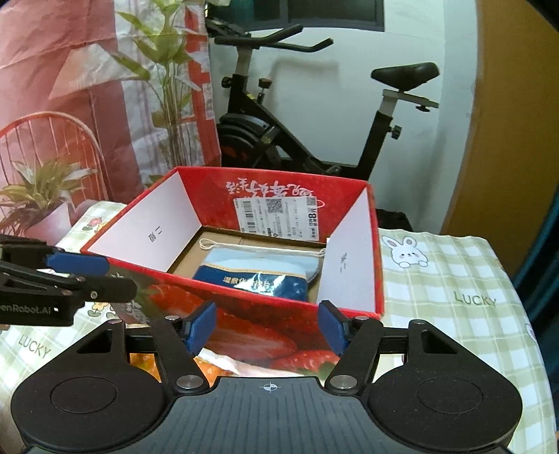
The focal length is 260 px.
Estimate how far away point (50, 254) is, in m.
0.157
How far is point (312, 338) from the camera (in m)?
0.199
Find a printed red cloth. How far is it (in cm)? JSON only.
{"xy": [87, 87], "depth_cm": 44.7}
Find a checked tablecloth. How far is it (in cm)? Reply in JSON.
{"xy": [454, 279], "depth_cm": 34.4}
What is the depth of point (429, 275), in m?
0.360
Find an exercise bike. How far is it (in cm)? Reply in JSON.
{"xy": [286, 138], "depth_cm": 98.5}
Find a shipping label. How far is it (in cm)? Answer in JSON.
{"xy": [279, 217], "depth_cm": 40.0}
